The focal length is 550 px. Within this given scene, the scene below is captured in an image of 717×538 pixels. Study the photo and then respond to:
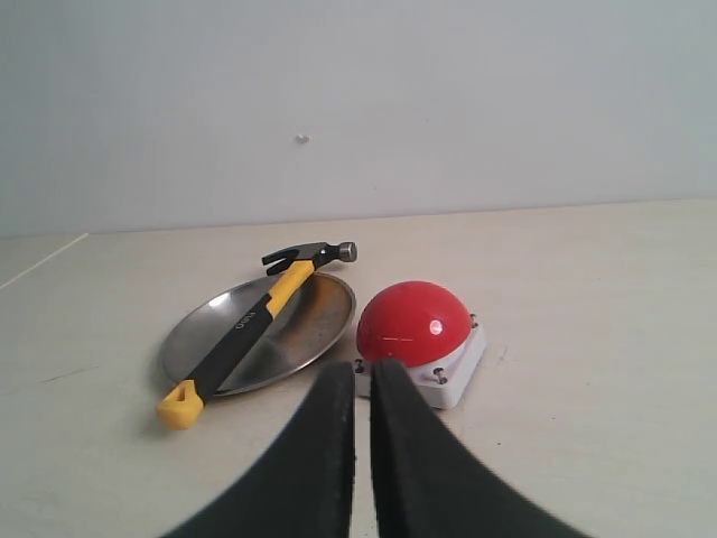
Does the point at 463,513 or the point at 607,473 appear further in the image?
the point at 607,473

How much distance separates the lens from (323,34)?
0.68 metres

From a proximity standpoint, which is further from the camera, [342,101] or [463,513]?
[342,101]

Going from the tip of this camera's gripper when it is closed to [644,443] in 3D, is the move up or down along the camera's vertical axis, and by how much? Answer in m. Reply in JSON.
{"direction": "down", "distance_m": 0.087}

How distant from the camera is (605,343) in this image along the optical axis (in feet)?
1.44

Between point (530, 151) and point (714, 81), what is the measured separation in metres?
0.19

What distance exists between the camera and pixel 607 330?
0.45 metres

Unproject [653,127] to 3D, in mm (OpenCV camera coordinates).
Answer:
(319, -131, 598)

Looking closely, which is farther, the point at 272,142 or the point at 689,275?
the point at 272,142

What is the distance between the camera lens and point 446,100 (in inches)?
26.28

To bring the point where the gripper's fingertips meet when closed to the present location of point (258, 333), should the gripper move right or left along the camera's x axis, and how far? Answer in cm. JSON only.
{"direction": "left", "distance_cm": 9.2}

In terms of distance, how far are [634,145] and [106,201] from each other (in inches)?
33.20

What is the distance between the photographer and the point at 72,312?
2.452 feet

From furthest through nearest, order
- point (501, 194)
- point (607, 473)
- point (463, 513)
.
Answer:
1. point (501, 194)
2. point (607, 473)
3. point (463, 513)

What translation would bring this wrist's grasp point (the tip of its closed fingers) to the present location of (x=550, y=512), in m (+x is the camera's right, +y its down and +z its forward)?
(0.110, 0.118, 0.201)

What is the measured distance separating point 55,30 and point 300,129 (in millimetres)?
413

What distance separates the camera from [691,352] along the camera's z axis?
407mm

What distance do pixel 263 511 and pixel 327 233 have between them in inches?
28.33

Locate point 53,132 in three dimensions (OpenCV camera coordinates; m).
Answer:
(-0.518, -0.198, 0.951)

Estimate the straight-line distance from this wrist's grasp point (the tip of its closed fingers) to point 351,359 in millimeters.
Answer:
385

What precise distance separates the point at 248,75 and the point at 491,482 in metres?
0.75

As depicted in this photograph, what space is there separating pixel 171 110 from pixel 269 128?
0.16 m

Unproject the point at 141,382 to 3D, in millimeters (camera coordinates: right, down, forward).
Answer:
(-213, 133, 551)

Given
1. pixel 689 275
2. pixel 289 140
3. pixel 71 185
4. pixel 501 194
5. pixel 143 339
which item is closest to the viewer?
pixel 689 275

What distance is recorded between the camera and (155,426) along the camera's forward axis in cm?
48.4

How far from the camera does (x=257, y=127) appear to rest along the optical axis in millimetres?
792

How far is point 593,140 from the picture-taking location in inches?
24.74
